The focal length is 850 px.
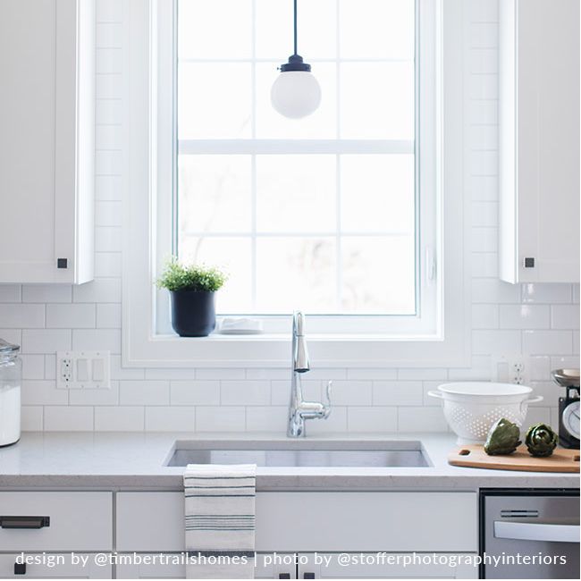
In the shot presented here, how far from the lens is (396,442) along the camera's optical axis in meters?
2.85

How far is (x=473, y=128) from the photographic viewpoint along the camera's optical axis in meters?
2.98

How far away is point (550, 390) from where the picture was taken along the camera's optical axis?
2.97 meters

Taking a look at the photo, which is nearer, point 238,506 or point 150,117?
point 238,506

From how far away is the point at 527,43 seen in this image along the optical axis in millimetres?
2699

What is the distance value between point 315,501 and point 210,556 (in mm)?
327

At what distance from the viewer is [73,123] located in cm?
266

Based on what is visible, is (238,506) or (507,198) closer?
(238,506)

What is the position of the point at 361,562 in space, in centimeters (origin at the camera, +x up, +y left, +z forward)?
(-76, -20, 237)

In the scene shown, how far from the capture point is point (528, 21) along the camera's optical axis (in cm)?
269

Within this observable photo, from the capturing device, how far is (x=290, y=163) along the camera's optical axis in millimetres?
3176

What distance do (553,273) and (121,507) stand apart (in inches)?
59.1

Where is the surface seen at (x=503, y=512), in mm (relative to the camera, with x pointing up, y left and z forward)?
(-619, -594, 2361)

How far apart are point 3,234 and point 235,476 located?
1.07 meters

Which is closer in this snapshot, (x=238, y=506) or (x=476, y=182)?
(x=238, y=506)

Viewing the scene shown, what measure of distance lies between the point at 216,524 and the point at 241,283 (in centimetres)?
109

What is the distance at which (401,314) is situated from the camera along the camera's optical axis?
10.4 feet

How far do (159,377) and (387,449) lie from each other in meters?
0.83

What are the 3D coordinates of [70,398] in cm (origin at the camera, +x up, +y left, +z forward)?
(-38, 78, 298)

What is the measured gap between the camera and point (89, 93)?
2889 mm

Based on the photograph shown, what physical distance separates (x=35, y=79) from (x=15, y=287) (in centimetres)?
75
